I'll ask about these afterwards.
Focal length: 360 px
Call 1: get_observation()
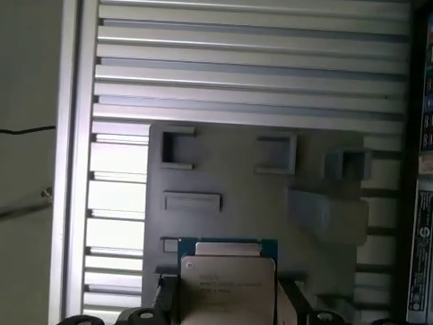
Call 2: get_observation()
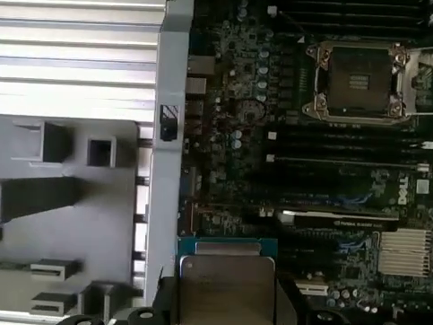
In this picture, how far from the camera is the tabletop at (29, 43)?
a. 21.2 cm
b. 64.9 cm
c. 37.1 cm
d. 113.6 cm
c
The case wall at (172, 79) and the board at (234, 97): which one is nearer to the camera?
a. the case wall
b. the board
a
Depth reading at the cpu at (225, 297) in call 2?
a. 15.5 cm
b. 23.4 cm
a
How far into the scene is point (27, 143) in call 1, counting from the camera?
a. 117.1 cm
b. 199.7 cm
a
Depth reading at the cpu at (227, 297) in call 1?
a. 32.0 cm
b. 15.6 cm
b
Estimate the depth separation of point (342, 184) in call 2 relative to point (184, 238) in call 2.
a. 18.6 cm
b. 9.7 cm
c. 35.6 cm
a
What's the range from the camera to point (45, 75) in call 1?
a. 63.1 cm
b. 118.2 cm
b
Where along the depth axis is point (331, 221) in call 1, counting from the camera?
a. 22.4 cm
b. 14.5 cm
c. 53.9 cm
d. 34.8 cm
a
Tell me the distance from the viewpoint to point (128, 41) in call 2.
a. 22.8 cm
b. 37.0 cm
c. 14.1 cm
b
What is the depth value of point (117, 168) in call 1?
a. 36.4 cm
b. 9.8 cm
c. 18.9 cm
a
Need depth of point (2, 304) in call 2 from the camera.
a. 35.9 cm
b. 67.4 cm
a
